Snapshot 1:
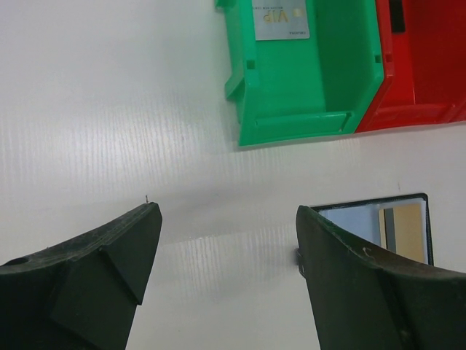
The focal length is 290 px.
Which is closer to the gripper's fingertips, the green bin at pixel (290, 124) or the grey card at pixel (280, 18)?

green bin

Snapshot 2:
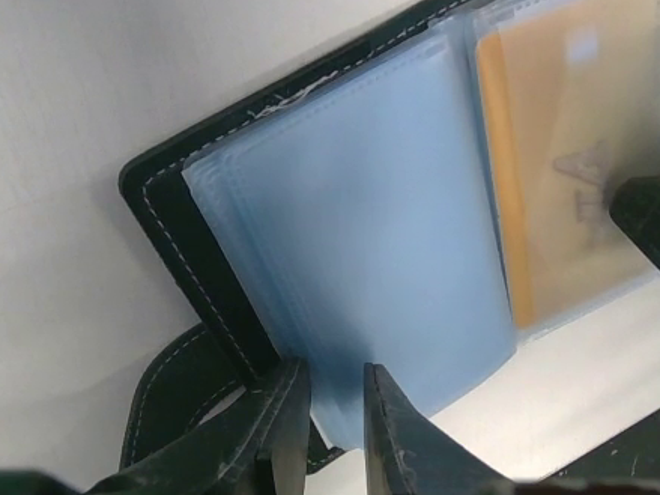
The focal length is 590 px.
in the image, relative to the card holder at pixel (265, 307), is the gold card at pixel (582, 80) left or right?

right

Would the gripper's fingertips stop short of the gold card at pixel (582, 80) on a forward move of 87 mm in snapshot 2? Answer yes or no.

No

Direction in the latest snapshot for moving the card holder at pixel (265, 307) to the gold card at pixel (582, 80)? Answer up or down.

up

